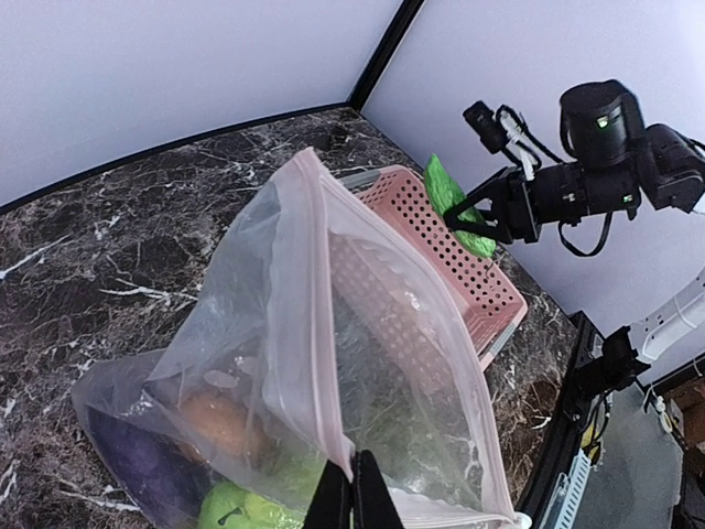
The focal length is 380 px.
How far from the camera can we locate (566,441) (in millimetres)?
492

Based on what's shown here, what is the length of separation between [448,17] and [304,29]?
326 mm

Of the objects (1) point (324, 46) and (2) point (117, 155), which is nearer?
(2) point (117, 155)

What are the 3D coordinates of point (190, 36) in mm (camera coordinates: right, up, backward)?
(-204, 306, -413)

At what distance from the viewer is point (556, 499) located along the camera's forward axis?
1.370 feet

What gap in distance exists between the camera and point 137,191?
0.440 meters

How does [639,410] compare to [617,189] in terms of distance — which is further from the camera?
[639,410]

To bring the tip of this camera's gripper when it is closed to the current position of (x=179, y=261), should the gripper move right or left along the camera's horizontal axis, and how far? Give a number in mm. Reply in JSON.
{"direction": "left", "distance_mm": 194}

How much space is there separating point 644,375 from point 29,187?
4.047 ft

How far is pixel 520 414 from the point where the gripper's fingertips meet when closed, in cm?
50.3

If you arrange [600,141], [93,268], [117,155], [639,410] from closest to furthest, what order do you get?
[600,141] → [93,268] → [117,155] → [639,410]

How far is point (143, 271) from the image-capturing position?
0.385m

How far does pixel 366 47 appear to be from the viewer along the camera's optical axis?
28.62 inches

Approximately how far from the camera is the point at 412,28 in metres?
0.714

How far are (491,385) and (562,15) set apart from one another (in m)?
0.666

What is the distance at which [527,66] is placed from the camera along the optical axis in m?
0.605

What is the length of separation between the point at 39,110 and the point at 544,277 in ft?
3.102

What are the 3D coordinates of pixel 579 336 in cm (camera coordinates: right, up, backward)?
(49.4, -14.6, -67.3)

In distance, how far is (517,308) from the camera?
0.501 metres

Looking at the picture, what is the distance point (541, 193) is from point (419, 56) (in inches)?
22.42

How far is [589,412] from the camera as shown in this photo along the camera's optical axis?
0.544 m

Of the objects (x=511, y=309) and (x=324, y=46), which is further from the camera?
(x=324, y=46)

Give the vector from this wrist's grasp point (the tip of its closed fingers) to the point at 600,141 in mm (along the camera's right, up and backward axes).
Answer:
(213, 158, -160)

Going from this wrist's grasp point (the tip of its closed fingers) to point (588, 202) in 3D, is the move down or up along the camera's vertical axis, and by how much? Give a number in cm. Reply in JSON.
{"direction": "up", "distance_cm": 11.4}

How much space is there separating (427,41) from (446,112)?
0.168m

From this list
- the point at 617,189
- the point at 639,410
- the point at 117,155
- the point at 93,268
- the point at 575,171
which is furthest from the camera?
the point at 639,410

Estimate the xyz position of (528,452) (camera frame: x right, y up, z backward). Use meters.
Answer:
(0.265, -0.266, -0.452)
